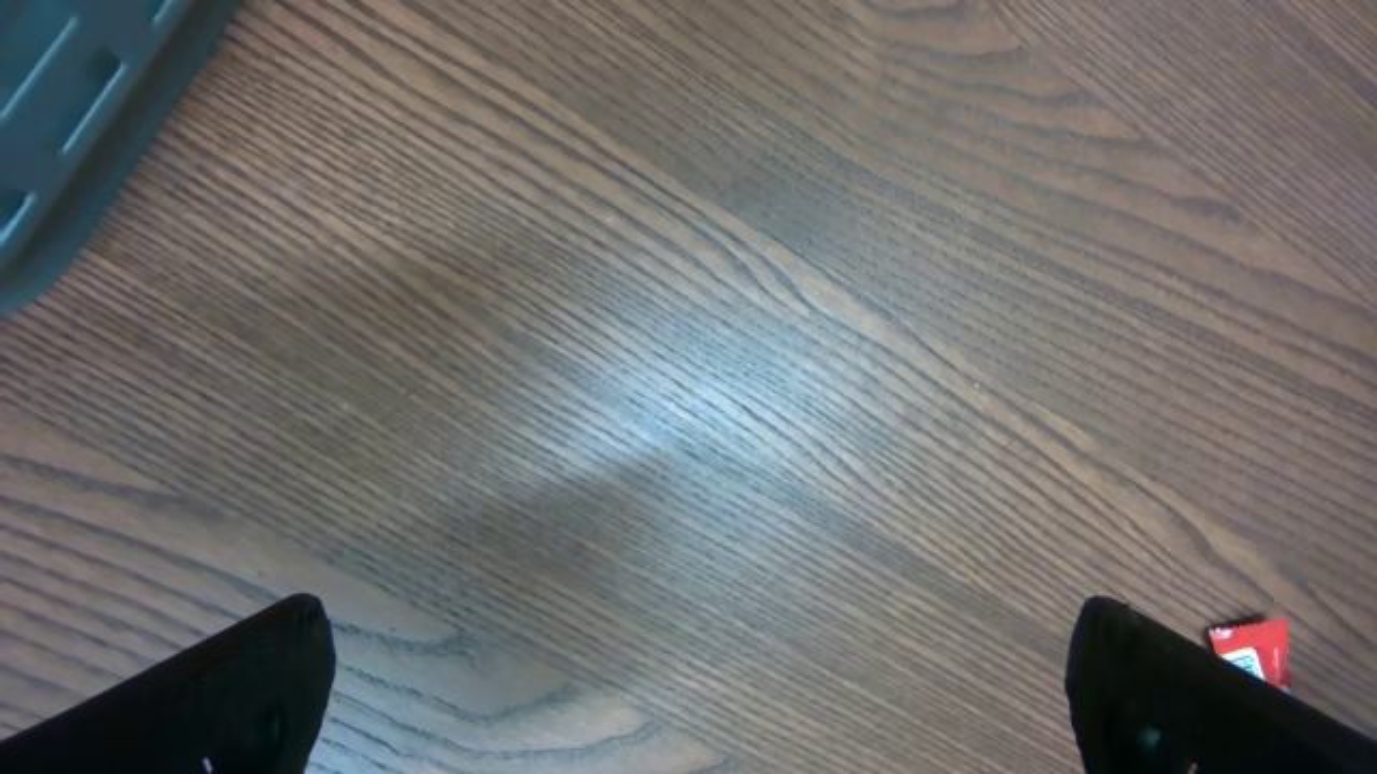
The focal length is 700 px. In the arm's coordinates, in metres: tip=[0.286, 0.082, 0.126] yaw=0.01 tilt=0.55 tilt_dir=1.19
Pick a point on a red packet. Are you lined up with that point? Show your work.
Red packet: pixel (1251, 646)
Spot straight below the gripper: (593, 512)
Error right in the picture ≈ 0.267 m
Error up in the picture ≈ -0.061 m
Picture right, in the arm's axes = (cos(yaw), sin(yaw)) = (cos(0.01), sin(0.01)) = (1.000, 0.010)
Picture up, in the arm's axes = (-sin(yaw), cos(yaw)) = (-0.010, 1.000)
Move = error right × picture right + error up × picture up = 0.267 × (1.000, 0.010) + (-0.061) × (-0.010, 1.000) = (0.268, -0.058) m
Target = tip + move = (0.286, 0.082) + (0.268, -0.058) = (0.554, 0.024) m
Length of the move = √(0.268² + (-0.058)²) = 0.274 m
Lined up (within 0.02 m)? 0.274 ≥ 0.02, so no
